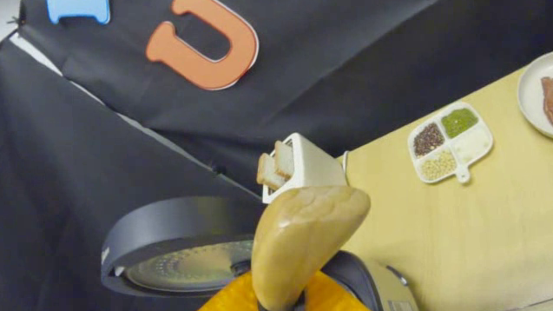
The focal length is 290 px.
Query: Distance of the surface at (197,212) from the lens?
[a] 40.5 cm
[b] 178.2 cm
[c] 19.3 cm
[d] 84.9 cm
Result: [c]
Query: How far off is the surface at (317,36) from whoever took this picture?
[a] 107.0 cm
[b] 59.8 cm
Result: [b]
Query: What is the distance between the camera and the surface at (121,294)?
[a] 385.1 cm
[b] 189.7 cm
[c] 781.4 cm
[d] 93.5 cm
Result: [d]
